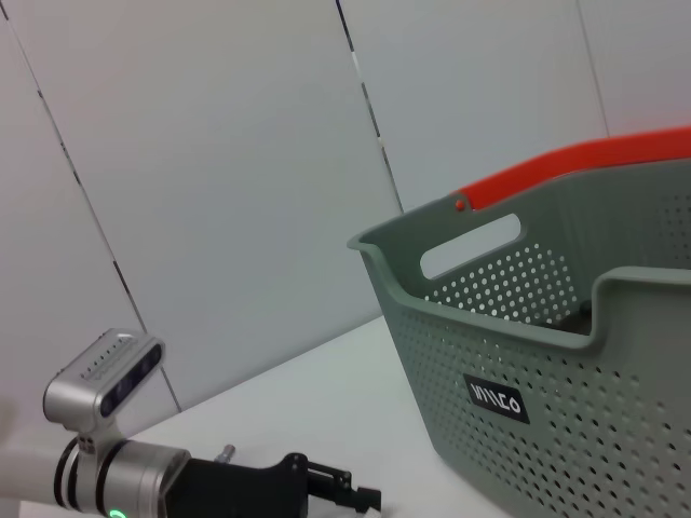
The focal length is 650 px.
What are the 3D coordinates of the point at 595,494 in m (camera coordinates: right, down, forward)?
(0.127, 0.122, 0.344)

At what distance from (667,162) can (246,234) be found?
521 millimetres

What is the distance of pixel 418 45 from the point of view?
0.796 m

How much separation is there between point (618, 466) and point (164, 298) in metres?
0.642

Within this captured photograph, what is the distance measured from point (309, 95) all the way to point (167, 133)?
191 mm

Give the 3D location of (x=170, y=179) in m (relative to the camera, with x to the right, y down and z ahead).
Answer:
(-0.231, -0.102, 0.830)

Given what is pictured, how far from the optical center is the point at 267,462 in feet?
2.094

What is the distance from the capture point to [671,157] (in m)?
0.526

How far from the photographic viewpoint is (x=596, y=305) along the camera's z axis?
0.921 ft

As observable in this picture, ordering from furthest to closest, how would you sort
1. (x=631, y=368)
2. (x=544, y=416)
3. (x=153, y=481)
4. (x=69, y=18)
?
(x=69, y=18) > (x=153, y=481) > (x=544, y=416) > (x=631, y=368)

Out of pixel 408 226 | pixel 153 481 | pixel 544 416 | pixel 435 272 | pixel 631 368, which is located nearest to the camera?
pixel 631 368

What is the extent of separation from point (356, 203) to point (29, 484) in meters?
0.565

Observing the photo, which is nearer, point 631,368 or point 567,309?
point 631,368

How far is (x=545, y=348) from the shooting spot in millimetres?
329

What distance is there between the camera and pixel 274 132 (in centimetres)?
86.5

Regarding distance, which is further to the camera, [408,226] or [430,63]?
[430,63]

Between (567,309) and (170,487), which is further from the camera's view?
(567,309)

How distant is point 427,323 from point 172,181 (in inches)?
19.87

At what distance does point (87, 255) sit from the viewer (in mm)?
809

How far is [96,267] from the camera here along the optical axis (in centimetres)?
81.4

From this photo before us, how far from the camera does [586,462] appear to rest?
13.41 inches

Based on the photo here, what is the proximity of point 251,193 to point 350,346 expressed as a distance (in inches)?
9.53

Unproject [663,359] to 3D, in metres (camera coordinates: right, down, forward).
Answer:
(0.127, 0.041, 0.269)
